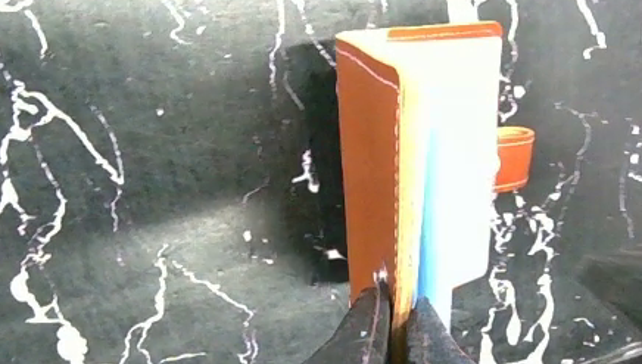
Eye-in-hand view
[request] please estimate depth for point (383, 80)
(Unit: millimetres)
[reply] Around 125 millimetres.
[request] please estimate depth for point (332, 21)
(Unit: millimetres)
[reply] Around 224 millimetres.
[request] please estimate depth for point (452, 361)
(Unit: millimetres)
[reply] Around 97 millimetres.
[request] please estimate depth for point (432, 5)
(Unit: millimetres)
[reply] Around 232 millimetres.
